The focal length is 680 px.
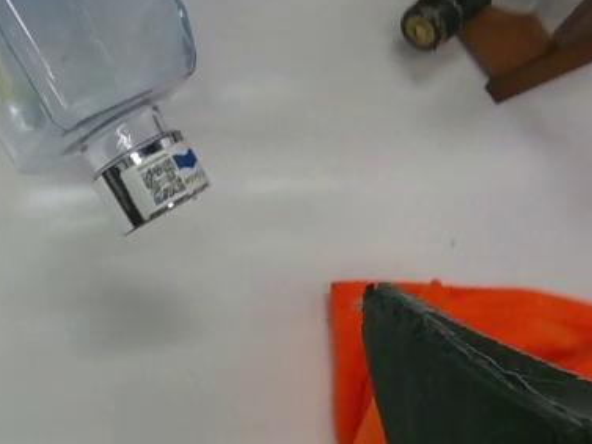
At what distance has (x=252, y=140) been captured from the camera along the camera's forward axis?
1.164 ft

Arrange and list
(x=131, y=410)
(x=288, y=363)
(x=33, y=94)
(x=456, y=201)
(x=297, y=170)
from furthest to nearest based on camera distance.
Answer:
1. (x=456, y=201)
2. (x=297, y=170)
3. (x=288, y=363)
4. (x=131, y=410)
5. (x=33, y=94)

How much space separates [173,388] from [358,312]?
4.14 inches

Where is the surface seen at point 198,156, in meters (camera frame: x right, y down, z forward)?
(-0.049, -0.033, 0.336)

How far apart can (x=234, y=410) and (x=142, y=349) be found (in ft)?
0.177

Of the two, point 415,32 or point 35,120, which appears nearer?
point 35,120

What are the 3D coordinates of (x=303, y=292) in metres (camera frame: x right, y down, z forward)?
(0.003, 0.036, 0.352)

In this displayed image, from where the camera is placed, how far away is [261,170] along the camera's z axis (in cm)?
35.4

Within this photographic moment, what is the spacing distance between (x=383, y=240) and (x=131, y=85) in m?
0.214

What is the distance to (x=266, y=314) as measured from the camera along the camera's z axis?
33.8cm

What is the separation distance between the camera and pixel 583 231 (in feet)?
1.556

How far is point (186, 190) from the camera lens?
20.7cm

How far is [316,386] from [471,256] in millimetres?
132

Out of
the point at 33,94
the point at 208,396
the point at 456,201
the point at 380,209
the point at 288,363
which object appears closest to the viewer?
the point at 33,94

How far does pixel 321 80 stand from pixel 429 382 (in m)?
0.291

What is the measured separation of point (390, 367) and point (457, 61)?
34.7cm

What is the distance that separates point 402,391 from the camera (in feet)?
0.421

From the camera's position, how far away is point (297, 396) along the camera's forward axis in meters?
0.338

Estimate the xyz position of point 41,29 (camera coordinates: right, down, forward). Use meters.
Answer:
(-0.076, -0.058, 0.193)

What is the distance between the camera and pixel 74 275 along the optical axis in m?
0.291

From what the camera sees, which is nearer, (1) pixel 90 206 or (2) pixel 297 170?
(1) pixel 90 206

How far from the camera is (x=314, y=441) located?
1.110 ft

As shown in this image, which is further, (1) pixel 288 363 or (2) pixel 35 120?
(1) pixel 288 363
